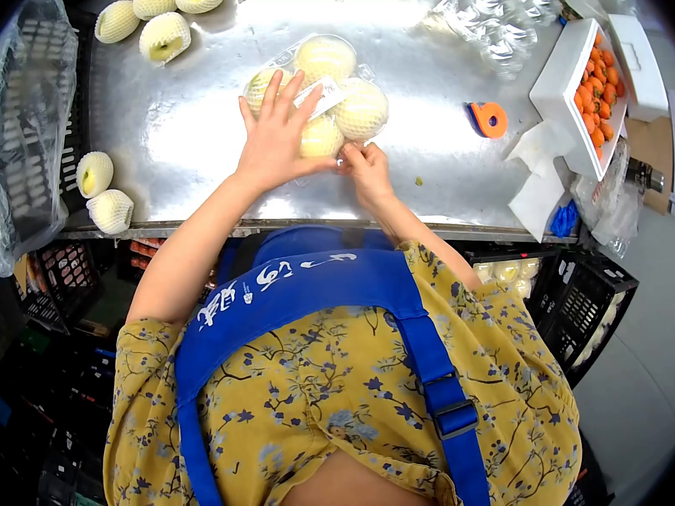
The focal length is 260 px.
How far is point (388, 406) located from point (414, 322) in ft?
0.214

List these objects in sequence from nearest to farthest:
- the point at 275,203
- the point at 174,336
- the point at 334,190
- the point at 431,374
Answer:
the point at 431,374 < the point at 174,336 < the point at 334,190 < the point at 275,203

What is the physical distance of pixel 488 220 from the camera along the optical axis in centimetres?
51.3

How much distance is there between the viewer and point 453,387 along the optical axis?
139 millimetres

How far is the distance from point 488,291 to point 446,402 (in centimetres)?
20.9

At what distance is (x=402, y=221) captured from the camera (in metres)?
0.359

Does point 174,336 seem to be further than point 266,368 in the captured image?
Yes

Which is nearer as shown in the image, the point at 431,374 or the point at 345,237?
the point at 431,374

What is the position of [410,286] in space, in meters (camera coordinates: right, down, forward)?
(0.061, 0.028, 0.211)

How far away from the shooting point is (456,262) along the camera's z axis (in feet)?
1.083

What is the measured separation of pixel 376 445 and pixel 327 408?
0.044 meters

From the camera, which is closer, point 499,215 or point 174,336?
point 174,336

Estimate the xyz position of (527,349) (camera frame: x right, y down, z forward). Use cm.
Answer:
(18.8, 9.5, 19.2)

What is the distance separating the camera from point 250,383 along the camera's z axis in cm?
16.0

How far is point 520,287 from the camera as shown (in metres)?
0.695

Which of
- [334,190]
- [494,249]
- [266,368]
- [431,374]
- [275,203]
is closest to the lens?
[431,374]

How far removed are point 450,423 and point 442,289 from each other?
0.171 metres

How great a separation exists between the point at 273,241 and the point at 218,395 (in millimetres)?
226

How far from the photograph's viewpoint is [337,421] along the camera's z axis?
15.2cm

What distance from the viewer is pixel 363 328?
0.616 feet

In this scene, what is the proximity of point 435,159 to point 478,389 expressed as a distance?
1.342 feet

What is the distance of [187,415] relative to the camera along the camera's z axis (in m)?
0.138

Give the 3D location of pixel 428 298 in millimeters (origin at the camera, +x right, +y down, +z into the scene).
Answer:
(84, 43, 229)
